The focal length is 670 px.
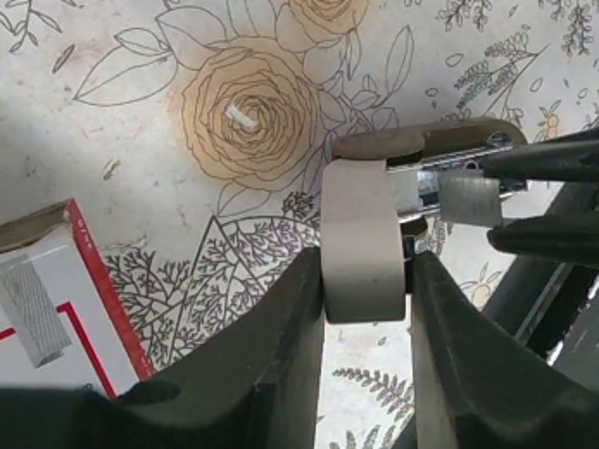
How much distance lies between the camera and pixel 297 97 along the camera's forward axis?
0.613ft

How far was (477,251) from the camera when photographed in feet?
0.740

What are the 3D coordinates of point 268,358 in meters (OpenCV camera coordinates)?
(-0.004, 0.017, 0.089)

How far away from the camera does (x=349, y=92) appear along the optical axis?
0.633 ft

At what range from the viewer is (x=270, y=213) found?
0.190 meters

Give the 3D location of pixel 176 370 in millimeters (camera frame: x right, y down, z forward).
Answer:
(-15, 18, 86)

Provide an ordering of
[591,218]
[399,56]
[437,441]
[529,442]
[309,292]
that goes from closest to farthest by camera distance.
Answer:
[529,442] → [437,441] → [309,292] → [591,218] → [399,56]

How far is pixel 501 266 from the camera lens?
23.2 cm

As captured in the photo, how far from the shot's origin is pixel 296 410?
0.341 ft

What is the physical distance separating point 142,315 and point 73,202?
37 mm

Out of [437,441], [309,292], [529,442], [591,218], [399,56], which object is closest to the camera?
[529,442]

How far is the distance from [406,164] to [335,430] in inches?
3.54

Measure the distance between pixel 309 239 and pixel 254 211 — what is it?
0.063ft

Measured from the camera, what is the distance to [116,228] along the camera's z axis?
17.4 cm

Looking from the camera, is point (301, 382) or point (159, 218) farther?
point (159, 218)

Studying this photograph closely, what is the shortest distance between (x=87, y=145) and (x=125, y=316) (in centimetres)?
4.2

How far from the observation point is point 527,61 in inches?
8.60

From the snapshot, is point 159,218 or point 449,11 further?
point 449,11

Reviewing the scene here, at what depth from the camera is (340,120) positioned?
194mm

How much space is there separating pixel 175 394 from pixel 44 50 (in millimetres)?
112

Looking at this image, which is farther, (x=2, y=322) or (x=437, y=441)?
(x=2, y=322)

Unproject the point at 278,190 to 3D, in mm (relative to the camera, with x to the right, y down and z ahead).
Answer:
(-5, -10, 190)

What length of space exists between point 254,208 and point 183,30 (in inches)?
1.99
